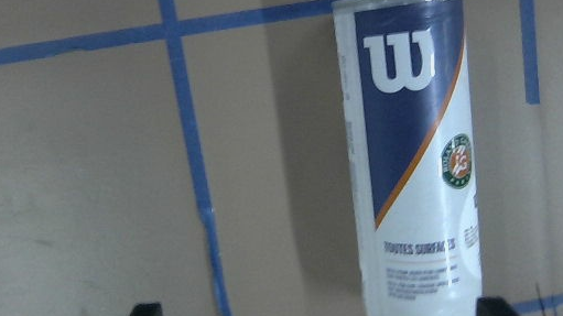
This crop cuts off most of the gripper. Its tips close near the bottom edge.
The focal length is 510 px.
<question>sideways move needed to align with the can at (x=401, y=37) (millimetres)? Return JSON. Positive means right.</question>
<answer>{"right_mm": 52}</answer>
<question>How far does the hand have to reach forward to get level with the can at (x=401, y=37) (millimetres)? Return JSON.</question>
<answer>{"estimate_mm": 117}</answer>
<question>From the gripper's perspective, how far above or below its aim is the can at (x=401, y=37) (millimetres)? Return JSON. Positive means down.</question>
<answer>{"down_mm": -93}</answer>
